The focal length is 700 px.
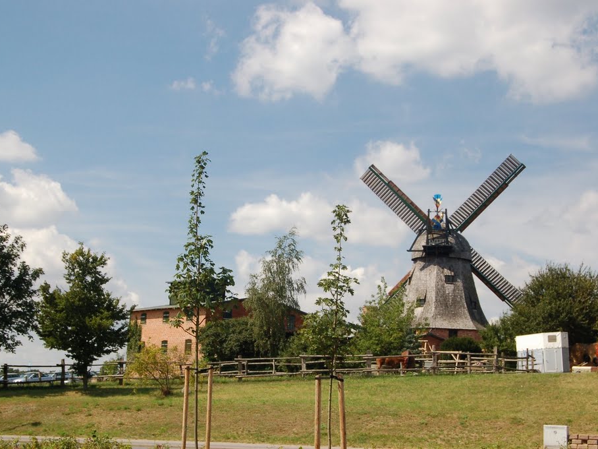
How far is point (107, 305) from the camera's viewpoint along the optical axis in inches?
1519

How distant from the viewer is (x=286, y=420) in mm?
25761

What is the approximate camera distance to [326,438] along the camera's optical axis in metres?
23.0

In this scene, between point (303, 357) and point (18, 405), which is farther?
point (303, 357)

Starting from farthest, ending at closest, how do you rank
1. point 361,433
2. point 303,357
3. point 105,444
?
point 303,357 > point 361,433 > point 105,444

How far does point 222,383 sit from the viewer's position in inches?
1508

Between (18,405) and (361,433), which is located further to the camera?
(18,405)

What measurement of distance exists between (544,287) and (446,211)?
44.5 feet

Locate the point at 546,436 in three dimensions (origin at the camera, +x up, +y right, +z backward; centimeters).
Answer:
(-577, 675, -1937)

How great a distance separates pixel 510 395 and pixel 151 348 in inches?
662

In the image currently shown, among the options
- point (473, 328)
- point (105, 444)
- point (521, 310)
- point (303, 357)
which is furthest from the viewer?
point (473, 328)

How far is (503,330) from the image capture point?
4866 cm

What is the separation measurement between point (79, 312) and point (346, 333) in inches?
948

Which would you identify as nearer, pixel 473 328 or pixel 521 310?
pixel 521 310

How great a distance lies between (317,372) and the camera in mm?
38840

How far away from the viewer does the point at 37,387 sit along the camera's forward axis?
1511 inches

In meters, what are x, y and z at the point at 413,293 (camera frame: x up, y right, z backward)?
(-5.97, 9.85, -60.96)

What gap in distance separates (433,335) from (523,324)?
1026 cm

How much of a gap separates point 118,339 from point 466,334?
99.2 ft

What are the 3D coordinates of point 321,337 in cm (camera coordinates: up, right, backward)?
(-268, 54, -1676)

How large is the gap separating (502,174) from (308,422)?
147ft

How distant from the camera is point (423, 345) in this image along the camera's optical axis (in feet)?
174

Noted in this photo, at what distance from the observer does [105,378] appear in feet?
144
